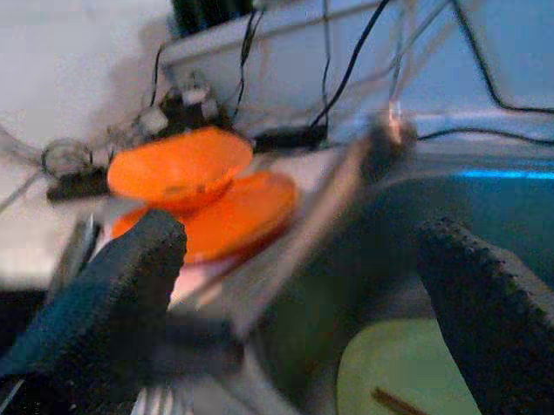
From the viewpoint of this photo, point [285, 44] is 59 centimeters away.
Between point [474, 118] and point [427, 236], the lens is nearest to point [427, 236].
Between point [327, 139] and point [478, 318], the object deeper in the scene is point [327, 139].
